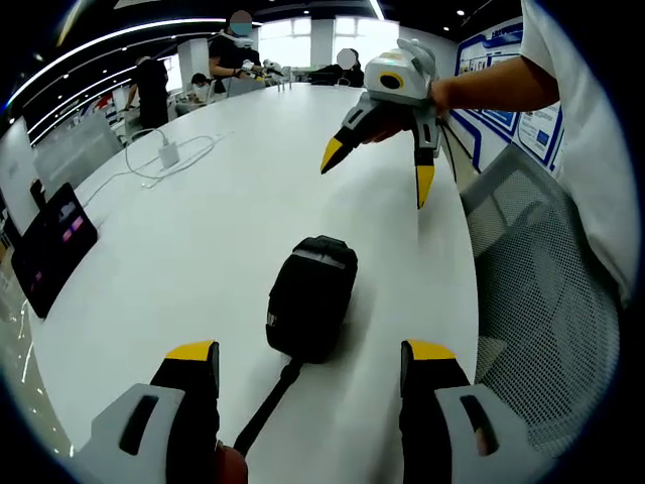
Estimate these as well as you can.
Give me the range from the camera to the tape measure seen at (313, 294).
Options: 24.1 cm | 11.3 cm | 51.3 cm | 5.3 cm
11.3 cm

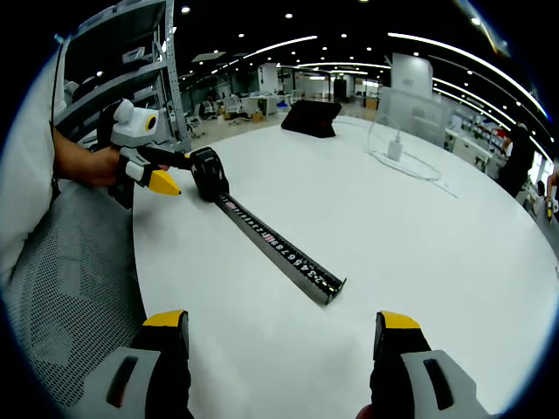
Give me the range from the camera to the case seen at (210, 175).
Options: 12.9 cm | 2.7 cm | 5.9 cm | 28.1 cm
28.1 cm

